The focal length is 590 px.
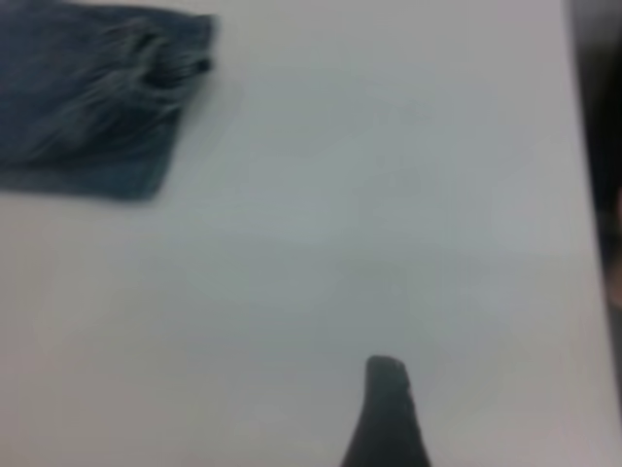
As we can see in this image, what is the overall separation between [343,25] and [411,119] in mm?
145

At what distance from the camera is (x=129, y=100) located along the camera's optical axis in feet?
1.555

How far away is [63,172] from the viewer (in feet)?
1.638

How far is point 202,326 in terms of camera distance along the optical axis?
43.6 centimetres

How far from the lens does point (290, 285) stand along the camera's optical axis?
45.6 centimetres

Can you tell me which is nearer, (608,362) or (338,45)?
(608,362)

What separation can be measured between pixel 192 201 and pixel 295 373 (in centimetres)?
17.3

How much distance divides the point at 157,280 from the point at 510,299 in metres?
0.270

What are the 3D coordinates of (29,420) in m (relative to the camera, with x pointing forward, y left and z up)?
(0.399, 0.185, -0.122)

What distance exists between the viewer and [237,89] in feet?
1.874

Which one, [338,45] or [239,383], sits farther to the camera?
[338,45]

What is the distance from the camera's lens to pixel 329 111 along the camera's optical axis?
21.92 inches

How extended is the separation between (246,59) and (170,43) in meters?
0.081

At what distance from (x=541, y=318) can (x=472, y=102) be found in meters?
0.224

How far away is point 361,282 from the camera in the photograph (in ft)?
1.501

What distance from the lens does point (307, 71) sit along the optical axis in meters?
0.585

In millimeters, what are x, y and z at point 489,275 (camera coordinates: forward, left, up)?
(462, -143, -29)

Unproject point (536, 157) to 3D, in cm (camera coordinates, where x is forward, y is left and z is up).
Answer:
(52.7, -20.4, 7.2)

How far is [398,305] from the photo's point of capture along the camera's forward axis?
0.447 metres

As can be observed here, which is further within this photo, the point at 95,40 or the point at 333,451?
the point at 95,40

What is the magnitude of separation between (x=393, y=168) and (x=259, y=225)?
0.130 metres
